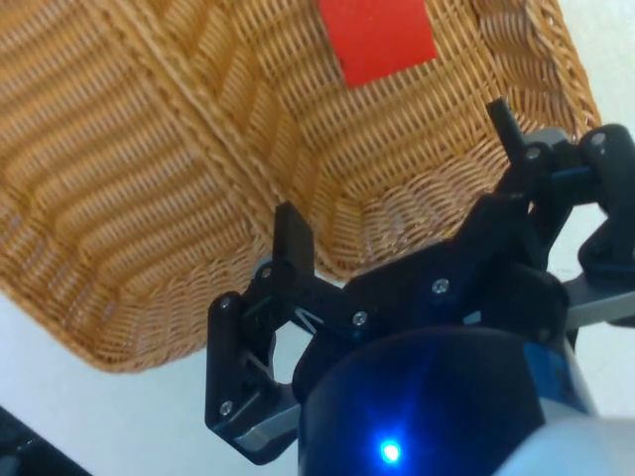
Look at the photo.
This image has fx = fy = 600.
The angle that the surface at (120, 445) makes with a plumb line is 90°.
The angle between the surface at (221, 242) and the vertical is 86°.
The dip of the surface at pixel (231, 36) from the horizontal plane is 70°.
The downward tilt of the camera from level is 53°.
